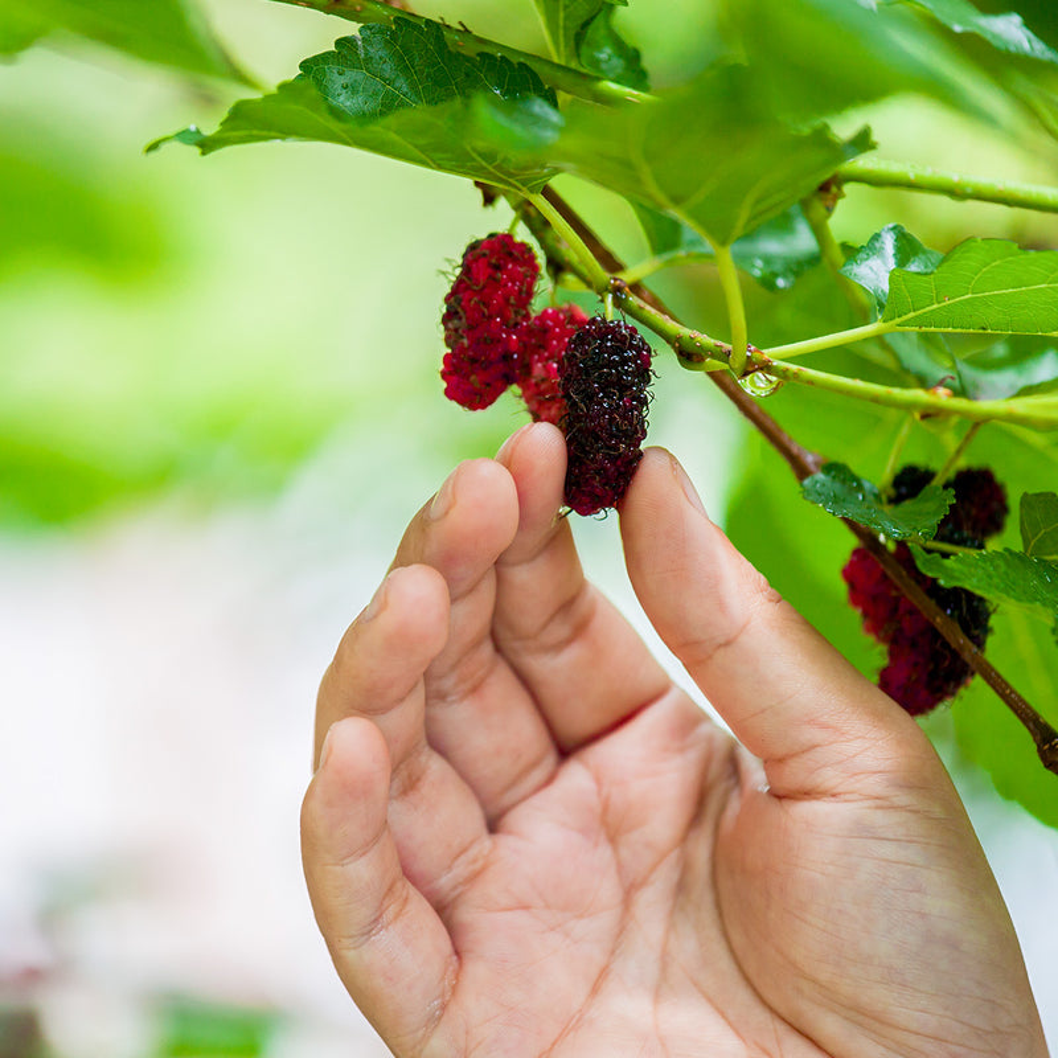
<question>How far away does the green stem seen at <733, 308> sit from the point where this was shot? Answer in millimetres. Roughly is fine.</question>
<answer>248</answer>
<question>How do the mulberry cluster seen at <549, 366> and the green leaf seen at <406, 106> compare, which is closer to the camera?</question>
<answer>green leaf</answer>
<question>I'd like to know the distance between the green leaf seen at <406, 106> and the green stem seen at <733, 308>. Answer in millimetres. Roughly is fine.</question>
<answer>63</answer>
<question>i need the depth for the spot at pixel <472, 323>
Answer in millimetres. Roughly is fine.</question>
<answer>268</answer>
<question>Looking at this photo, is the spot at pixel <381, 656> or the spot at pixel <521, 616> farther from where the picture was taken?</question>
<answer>spot at pixel <521, 616></answer>
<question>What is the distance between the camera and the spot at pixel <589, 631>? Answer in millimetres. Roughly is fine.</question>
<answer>340</answer>
